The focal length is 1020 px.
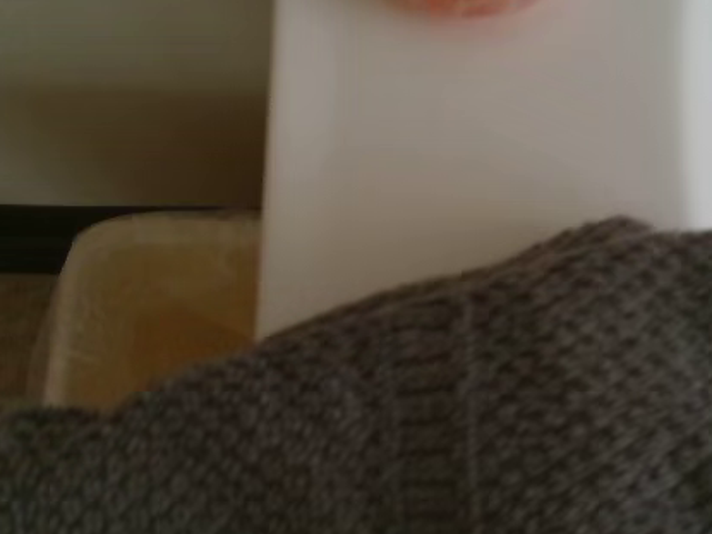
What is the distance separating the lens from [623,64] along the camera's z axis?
25.9cm

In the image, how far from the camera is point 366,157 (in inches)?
10.17

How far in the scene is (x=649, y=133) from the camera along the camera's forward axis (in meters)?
0.26

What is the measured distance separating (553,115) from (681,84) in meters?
0.03

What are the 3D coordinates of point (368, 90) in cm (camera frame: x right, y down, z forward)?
(0.3, -4.5, 26.2)

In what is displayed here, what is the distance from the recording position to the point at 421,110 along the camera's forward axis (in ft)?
0.85

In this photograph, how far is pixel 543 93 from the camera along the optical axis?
0.26 meters

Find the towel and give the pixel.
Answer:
(465, 479)

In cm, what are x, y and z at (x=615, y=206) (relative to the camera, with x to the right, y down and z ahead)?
(6.4, -1.5, 25.1)

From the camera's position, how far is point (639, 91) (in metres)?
0.26

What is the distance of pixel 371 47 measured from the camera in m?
0.26

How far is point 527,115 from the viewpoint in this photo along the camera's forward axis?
257 mm
